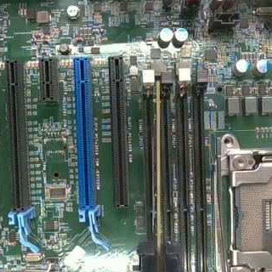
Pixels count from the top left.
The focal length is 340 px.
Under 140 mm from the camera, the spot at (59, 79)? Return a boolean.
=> False
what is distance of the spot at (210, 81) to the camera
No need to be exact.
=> 207 mm.
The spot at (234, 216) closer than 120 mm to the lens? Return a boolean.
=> False
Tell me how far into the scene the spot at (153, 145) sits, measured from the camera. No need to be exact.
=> 206 mm.
